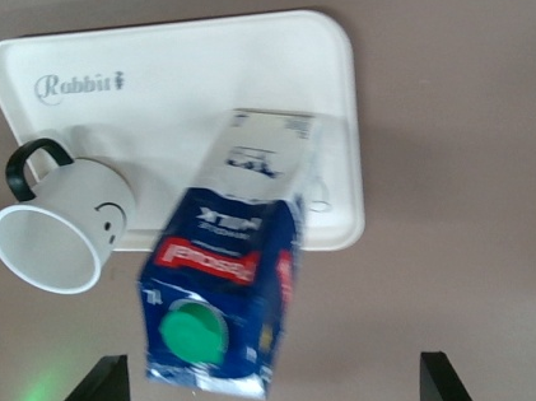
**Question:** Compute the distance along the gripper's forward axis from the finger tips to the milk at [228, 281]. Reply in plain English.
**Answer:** The forward offset of the milk at [228, 281] from the gripper's fingertips along the approach axis is 94 millimeters.

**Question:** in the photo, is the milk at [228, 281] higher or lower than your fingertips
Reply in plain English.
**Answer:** In the photo, the milk at [228, 281] appears higher than the fingertips.

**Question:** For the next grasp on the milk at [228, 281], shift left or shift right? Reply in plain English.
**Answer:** To bring the tool in line with the milk at [228, 281], nudge it left.

